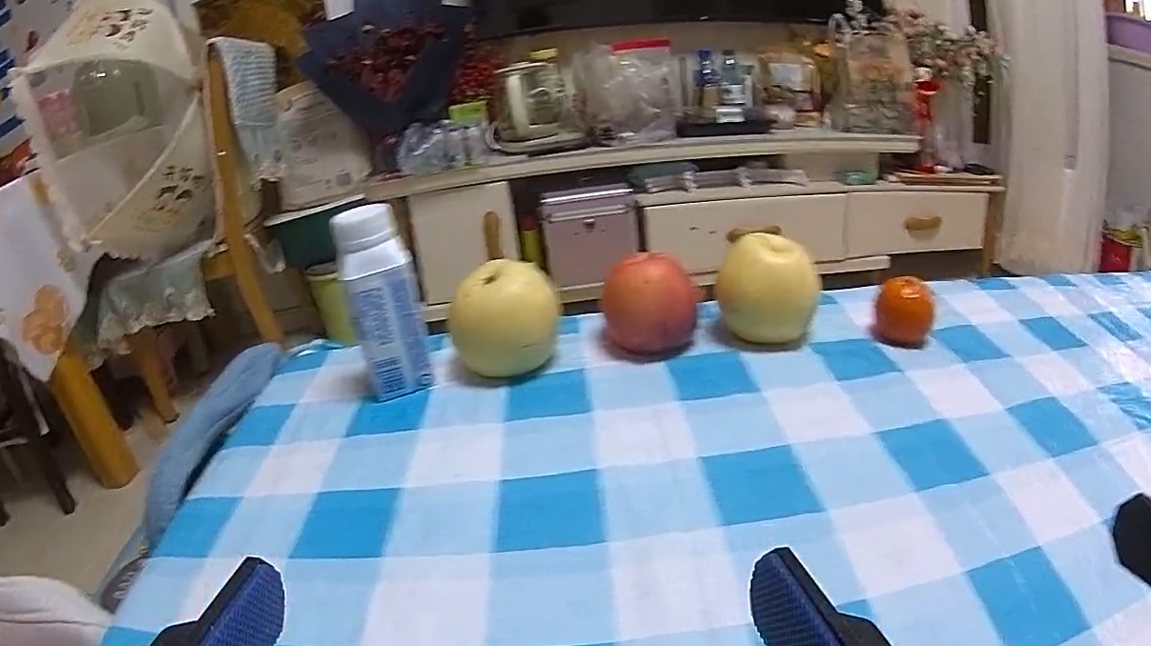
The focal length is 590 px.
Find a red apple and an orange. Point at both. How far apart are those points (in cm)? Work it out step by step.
Red apple: pixel (648, 300), depth ~ 38.9 cm
Orange: pixel (903, 309), depth ~ 35.6 cm
Gap in the image plane ~ 19.2 cm
Depth gap = 38.9 - 35.6 = 3.3 cm
Straight-line distance = sqrt(gap in the image plane**2 + depth gap**2) = sqrt(19.2**2 + 3.3**2) = 19.5 cm
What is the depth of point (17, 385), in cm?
98.4
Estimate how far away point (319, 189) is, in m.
1.413
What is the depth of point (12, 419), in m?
1.064
